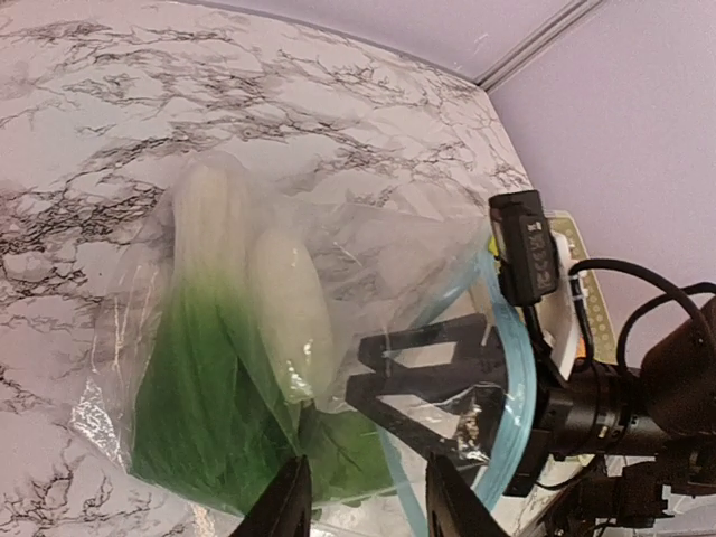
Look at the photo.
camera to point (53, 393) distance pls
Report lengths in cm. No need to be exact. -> Point (53, 393) sits about 18 cm away.
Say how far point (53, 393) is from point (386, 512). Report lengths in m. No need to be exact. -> Estimated: 0.27 m.
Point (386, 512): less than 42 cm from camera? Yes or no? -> yes
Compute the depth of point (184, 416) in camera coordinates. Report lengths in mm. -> About 171 mm from the camera.
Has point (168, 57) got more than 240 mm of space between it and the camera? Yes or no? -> yes
